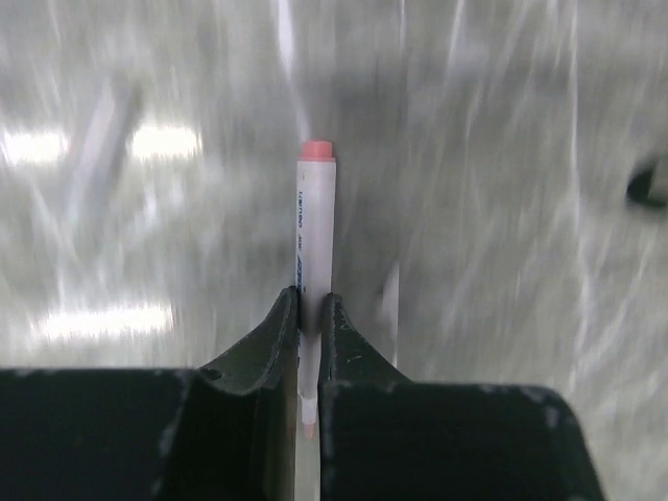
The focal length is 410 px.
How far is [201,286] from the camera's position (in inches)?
5.79

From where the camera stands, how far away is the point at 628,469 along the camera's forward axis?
0.220m

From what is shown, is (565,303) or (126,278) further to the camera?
(565,303)

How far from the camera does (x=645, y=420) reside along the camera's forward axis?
0.213 meters

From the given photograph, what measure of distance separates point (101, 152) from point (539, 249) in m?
0.170

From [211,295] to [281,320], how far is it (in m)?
0.047

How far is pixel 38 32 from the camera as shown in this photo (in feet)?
0.388

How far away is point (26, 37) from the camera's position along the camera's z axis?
11.8cm

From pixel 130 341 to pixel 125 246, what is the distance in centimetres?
3.5

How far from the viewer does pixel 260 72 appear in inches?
5.24

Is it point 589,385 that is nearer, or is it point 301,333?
point 301,333

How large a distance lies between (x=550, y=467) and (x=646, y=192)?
0.609 ft

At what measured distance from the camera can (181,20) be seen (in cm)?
12.5

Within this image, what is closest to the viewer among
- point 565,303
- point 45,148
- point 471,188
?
point 45,148

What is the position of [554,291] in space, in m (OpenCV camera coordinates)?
(0.098, 0.017, 0.180)

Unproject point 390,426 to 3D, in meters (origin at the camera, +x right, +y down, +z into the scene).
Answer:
(0.005, 0.014, 0.033)

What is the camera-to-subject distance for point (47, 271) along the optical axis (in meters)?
0.135
